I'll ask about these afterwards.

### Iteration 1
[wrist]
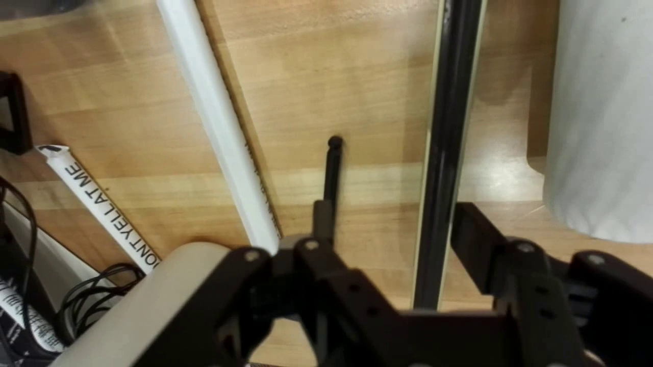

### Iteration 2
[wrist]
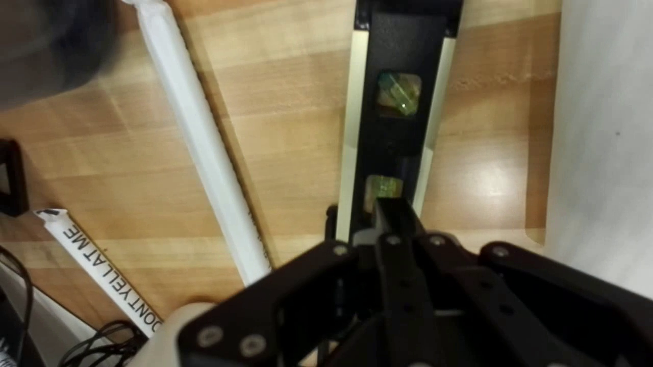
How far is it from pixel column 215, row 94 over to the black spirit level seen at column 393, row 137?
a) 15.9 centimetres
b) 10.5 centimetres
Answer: b
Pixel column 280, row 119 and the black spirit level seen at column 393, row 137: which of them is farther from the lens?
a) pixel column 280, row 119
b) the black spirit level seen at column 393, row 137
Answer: a
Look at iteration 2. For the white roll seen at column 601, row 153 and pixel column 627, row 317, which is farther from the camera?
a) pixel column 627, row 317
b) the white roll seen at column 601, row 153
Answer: b
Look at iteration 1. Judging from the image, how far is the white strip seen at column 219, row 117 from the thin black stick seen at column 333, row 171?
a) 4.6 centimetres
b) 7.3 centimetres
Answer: b
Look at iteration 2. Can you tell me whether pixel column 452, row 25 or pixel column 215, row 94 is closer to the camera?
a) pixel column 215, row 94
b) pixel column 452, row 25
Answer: b
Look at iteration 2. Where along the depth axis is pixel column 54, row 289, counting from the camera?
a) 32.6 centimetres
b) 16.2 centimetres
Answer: a
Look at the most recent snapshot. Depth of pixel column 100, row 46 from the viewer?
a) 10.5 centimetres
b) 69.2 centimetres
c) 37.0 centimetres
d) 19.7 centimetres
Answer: d
